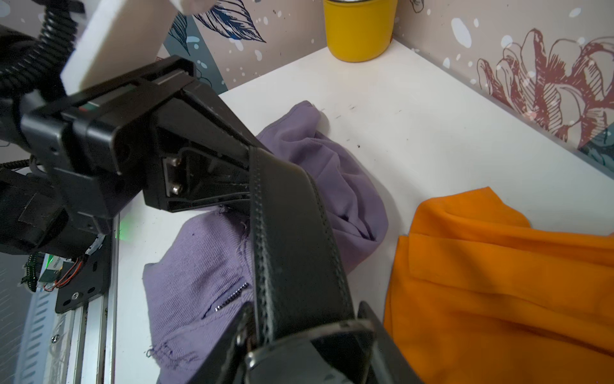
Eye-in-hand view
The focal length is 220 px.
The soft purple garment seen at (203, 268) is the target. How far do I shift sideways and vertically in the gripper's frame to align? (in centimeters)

left 7.8; down 3.4

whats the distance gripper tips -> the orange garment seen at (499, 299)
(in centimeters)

24.0

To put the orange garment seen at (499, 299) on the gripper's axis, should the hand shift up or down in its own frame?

down

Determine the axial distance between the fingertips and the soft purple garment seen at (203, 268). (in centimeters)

5.7

